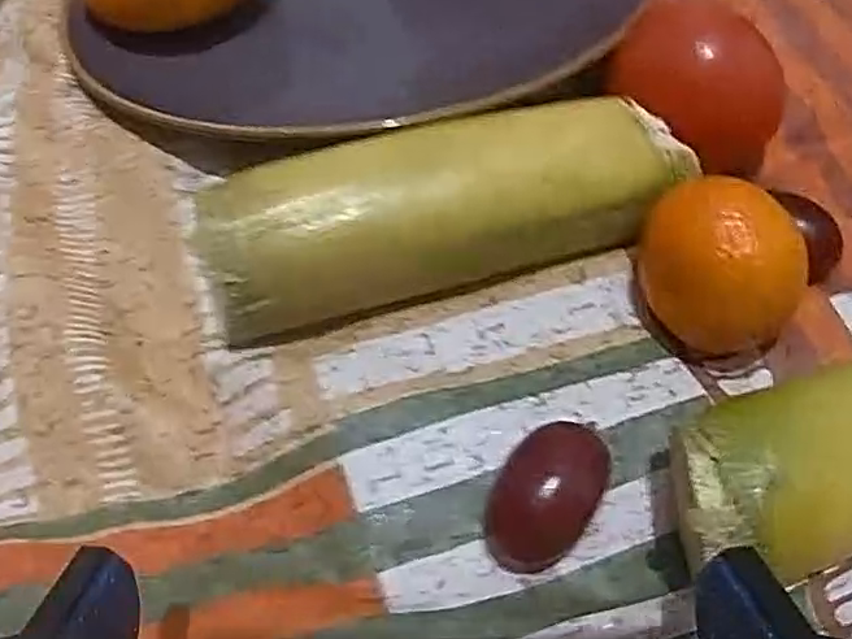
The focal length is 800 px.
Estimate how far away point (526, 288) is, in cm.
17.6
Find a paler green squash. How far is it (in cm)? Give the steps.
Location: (439, 212)
Endpoints: (425, 125), (470, 289)
Size in the image = √((470 - 425)² + (289 - 125)²) = 170 px
Actual size ≈ 3.7 cm
Depth = focal length × actual size / size in the image = 800 × 3.7 / 170 = 17.4 cm
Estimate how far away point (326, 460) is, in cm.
15.7
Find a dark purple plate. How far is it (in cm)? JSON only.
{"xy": [418, 22], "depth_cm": 22.5}
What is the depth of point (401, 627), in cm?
13.9
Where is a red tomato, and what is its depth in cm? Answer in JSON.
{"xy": [699, 82], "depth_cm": 17.5}
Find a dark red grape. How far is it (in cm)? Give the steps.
Location: (548, 494)
Endpoints: (509, 572), (578, 422)
Size in the image = √((578 - 509)² + (572 - 422)²) = 165 px
Actual size ≈ 3.1 cm
Depth = focal length × actual size / size in the image = 800 × 3.1 / 165 = 15.0 cm
